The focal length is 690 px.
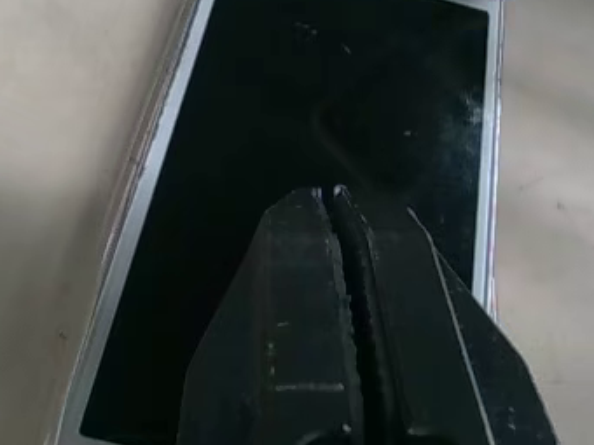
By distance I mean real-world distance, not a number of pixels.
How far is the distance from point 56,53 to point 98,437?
6.8 centimetres

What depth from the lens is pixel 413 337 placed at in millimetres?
64

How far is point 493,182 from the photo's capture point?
12.0 centimetres

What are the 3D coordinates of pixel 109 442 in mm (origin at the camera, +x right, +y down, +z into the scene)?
(-24, 28, 87)

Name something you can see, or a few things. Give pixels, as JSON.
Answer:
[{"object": "clear plastic phone case", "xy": [165, 82]}]

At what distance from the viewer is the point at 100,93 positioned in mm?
118

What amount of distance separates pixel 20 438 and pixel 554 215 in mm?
94

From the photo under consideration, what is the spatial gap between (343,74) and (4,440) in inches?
3.16

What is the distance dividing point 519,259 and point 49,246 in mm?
77

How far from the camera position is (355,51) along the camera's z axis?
4.98 inches

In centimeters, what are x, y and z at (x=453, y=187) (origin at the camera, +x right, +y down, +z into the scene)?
(2.6, -0.6, 11.9)

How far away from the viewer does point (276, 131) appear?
0.12 meters

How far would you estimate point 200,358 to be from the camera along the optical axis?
2.62 inches

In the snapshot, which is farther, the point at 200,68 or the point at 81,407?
the point at 200,68

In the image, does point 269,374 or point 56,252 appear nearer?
point 269,374

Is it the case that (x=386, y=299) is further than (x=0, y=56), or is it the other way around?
(x=0, y=56)

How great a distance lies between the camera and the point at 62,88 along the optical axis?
0.12 m

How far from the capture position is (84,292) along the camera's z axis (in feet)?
0.33
